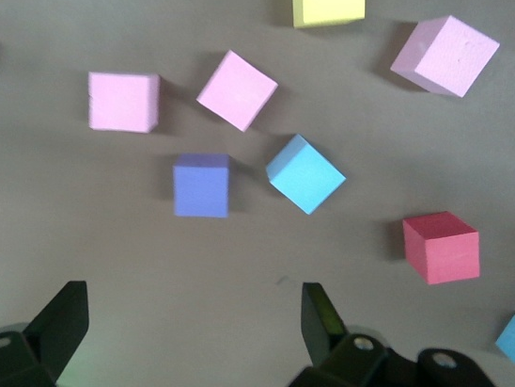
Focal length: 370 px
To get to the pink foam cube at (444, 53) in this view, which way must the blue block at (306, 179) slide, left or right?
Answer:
Right
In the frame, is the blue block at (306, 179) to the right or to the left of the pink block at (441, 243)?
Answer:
Left
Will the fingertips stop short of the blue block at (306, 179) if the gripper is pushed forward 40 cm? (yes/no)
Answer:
No
